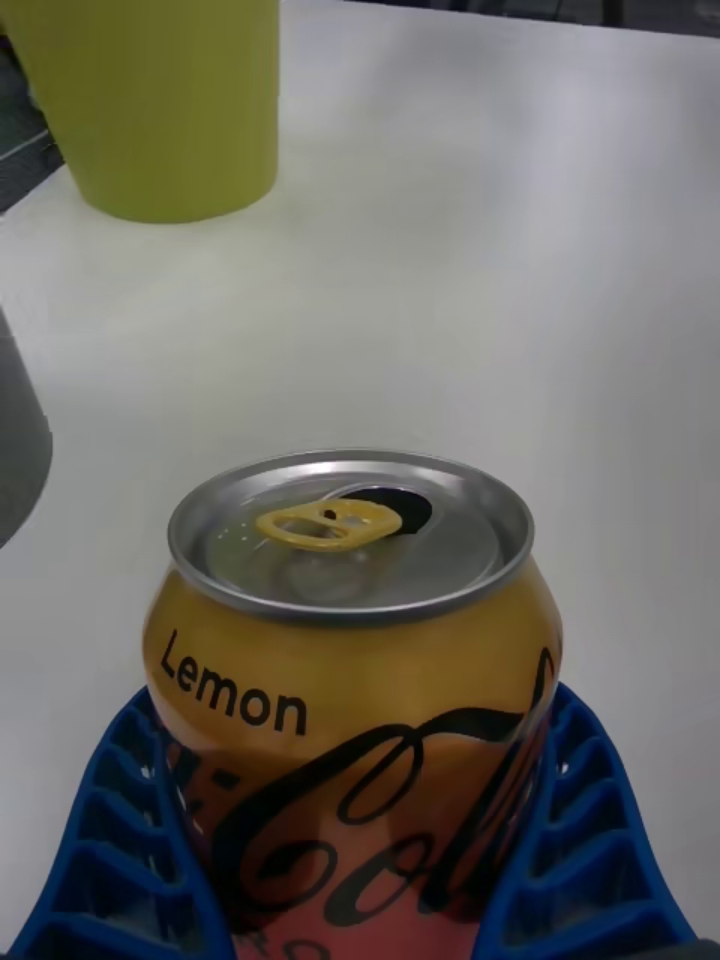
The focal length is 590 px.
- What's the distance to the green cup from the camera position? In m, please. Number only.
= 0.371
